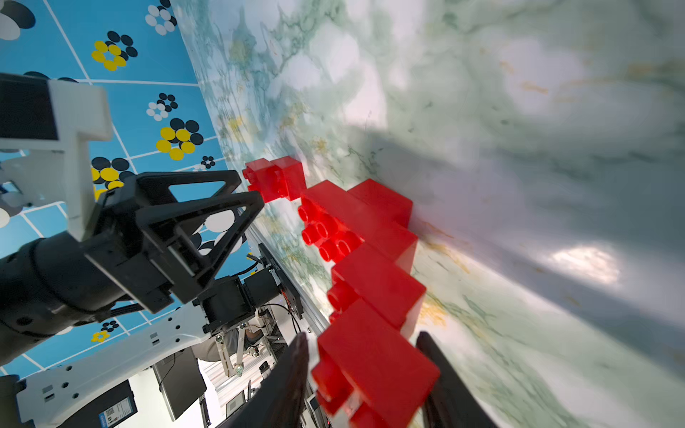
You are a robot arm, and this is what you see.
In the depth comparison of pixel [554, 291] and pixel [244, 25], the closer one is pixel [554, 291].
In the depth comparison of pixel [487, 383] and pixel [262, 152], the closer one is pixel [487, 383].
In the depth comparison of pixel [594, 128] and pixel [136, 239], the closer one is pixel [594, 128].
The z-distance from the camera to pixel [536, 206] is 80 millimetres.
